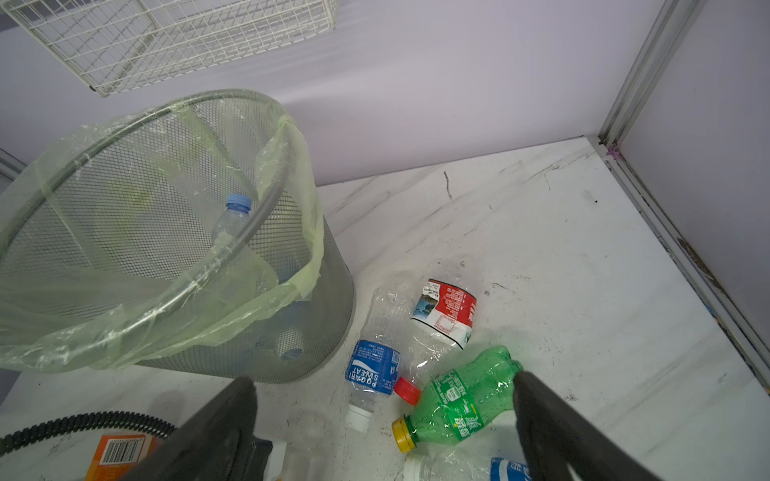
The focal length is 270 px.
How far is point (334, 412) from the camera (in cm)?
36.5
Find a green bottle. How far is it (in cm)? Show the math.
Pixel: (466, 396)
Opposite edges: (396, 441), (520, 364)
Size in the image = √((520 − 396)² + (441 − 364)²) = 146 px
Physical size ≈ 16.1 cm
Distance = focal length × physical size ÷ size in the image = 270 × 16.1 ÷ 146 = 29.8 cm
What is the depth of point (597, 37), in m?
0.415
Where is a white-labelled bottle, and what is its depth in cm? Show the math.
Pixel: (437, 334)
Opposite edges: (412, 404), (463, 261)
Size in the image = √((463 − 412)² + (404 − 261)²) = 152 px
Physical size ≈ 21.2 cm
Distance = focal length × physical size ÷ size in the image = 270 × 21.2 ÷ 152 = 37.7 cm
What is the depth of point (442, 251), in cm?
45.9
